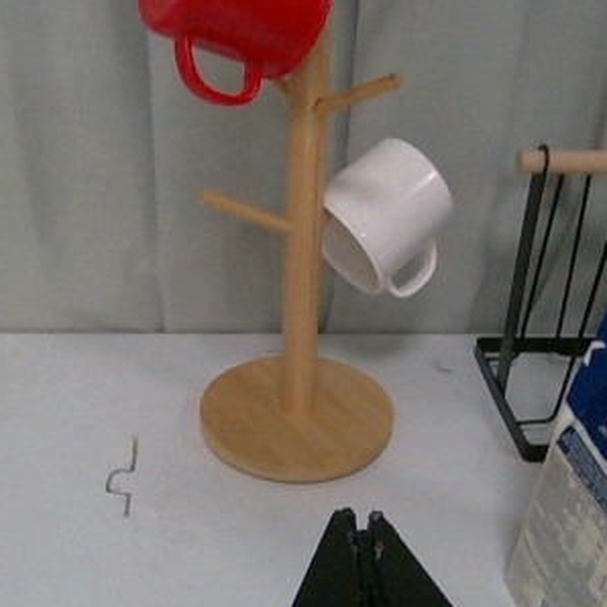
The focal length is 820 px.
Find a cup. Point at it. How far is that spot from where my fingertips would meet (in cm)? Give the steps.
Where the fingertips would meet: pixel (340, 517), depth: about 10.2 cm
Cup: pixel (388, 202), depth: about 45.7 cm
Forward = object depth - fingertip depth = 45.7 - 10.2 = 35.5 cm
Right of the fingertips: about 5.8 cm
Down from the fingertips: about -10.2 cm
Straight-line distance = sqrt(forward^2 + right^2 + down^2) = sqrt(35.5^2 + 5.8^2 + (-10.2)^2) = 37.4 cm
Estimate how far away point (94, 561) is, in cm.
43.3
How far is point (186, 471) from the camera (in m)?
0.494
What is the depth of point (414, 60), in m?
0.494
